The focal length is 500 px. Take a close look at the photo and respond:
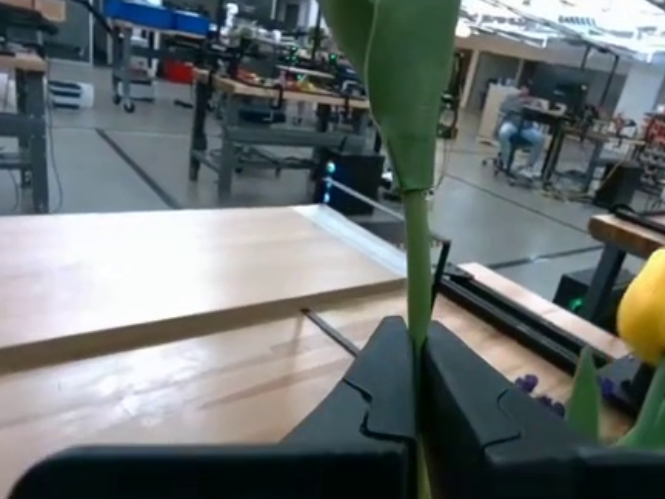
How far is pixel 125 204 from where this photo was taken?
3.359m

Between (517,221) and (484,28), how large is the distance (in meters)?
2.365

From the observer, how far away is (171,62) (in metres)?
5.840

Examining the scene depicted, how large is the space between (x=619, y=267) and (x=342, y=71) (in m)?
2.868

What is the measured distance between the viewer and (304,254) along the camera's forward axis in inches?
18.24

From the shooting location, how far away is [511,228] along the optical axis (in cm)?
440.5

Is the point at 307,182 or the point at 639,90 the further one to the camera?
the point at 639,90

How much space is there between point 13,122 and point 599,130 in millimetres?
5408

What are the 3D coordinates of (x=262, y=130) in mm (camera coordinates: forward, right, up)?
(3653, -494, 856)

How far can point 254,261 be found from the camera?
0.433m

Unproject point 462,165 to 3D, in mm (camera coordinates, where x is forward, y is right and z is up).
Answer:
(5796, 1541, 989)

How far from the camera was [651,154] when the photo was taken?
5.342 meters

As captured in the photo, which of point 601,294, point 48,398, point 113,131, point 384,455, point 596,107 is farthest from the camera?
point 596,107

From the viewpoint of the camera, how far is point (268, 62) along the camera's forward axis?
3636 mm

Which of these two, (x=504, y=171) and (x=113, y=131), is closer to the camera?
(x=113, y=131)

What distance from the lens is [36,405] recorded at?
44.0 centimetres

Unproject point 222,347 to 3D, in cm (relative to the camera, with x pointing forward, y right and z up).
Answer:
(56.7, -12.2, -11.0)

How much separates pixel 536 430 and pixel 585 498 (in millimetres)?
21

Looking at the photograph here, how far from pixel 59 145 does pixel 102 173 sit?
780mm

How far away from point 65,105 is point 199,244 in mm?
5650

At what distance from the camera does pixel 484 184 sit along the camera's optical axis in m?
5.634

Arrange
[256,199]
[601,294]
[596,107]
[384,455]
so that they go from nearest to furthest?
1. [384,455]
2. [601,294]
3. [256,199]
4. [596,107]

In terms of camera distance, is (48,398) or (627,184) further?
(627,184)
